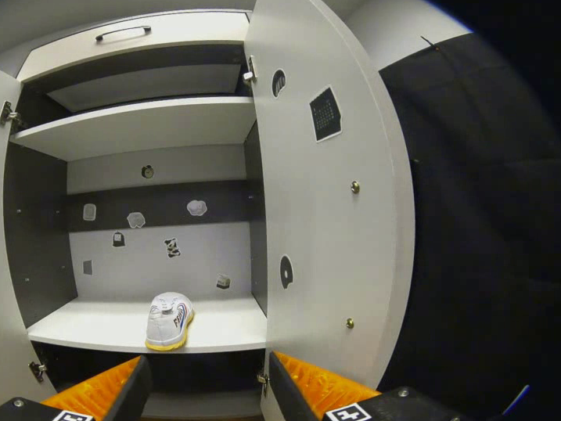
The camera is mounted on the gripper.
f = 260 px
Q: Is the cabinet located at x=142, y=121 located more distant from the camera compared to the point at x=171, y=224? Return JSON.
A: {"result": false}
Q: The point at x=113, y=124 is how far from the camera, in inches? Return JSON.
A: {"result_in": 15.1}
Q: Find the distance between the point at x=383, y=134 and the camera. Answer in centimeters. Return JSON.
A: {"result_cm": 12.7}
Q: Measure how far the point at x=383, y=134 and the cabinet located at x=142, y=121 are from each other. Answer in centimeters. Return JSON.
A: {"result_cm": 45.3}
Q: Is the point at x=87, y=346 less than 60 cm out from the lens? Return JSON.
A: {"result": true}
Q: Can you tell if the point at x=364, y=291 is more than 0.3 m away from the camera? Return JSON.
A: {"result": false}
